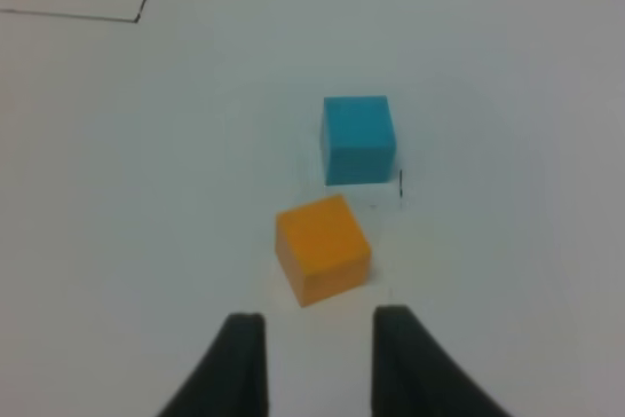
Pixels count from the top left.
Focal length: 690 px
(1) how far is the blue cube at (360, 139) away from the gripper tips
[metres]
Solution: 0.301m.
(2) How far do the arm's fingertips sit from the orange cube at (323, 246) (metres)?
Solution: 0.250m.
